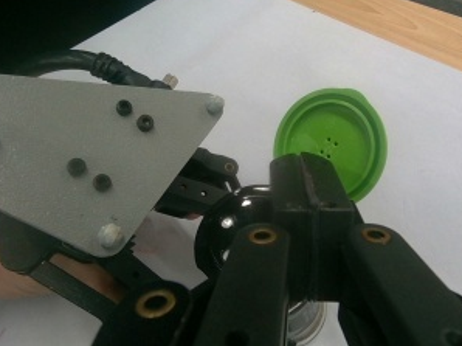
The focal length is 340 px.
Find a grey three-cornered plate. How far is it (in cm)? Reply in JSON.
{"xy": [56, 146], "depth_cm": 8.3}
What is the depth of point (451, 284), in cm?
18.5
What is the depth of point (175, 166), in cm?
9.9
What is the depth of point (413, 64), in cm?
28.9
